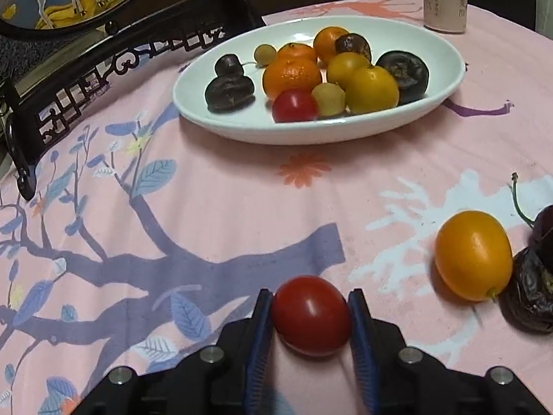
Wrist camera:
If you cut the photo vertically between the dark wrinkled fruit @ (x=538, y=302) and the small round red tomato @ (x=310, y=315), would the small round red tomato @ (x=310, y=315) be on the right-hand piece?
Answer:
No
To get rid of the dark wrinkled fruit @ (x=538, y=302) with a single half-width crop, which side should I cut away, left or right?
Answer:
Right
